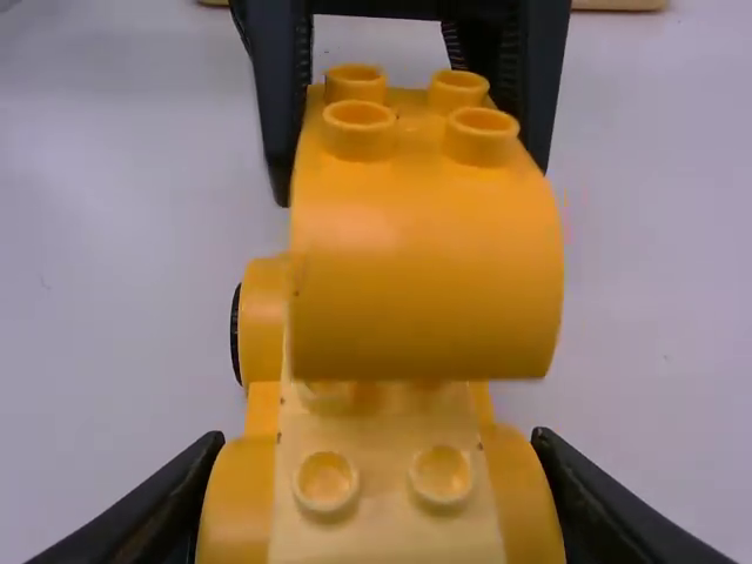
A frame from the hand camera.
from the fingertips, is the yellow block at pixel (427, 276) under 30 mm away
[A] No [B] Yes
[A]
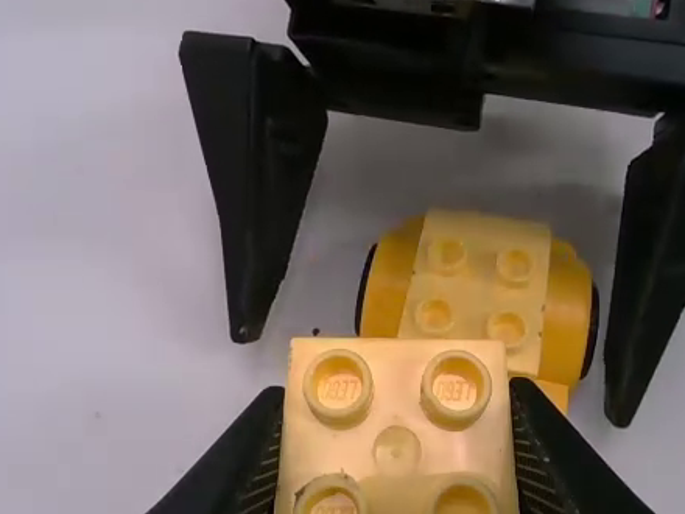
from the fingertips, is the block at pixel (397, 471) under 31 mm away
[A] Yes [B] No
[A]
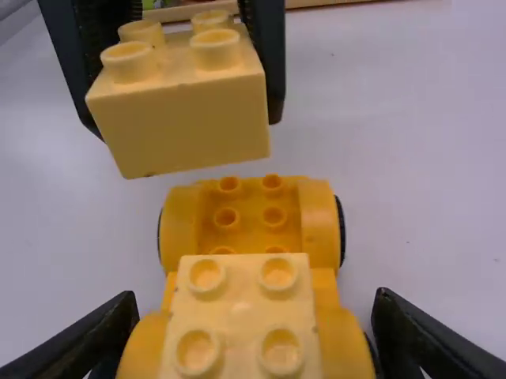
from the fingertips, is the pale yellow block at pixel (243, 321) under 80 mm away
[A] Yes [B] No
[A]
